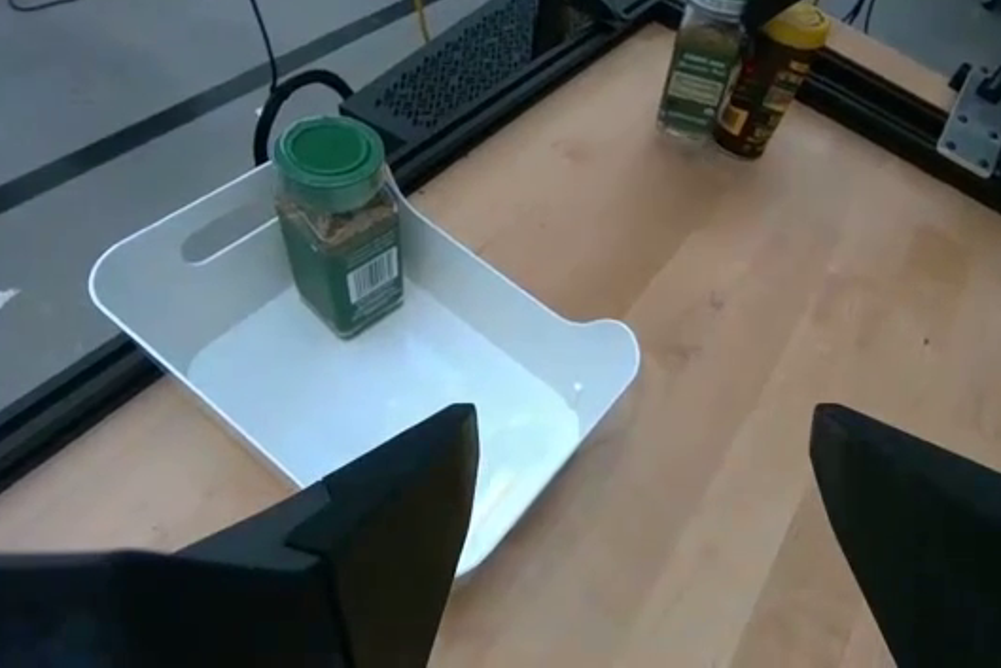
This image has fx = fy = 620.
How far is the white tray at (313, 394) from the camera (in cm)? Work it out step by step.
Physical span ≈ 21.3 cm
Opposite edges: (147, 227), (563, 465)
Apparent span = √((563 − 147)² + (465 − 227)²) = 479 px
Depth = focal length × physical span ÷ apparent span = 620 × 21.3 ÷ 479 = 27.6 cm
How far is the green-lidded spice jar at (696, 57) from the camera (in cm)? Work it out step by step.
Physical span ≈ 4.6 cm
Opposite edges: (674, 52), (735, 67)
Apparent span = √((735 − 674)² + (67 − 52)²) = 63 px
Depth = focal length × physical span ÷ apparent span = 620 × 4.6 ÷ 63 = 45.3 cm
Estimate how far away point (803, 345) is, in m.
0.396
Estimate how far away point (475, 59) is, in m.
0.932
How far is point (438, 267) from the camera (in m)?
0.330
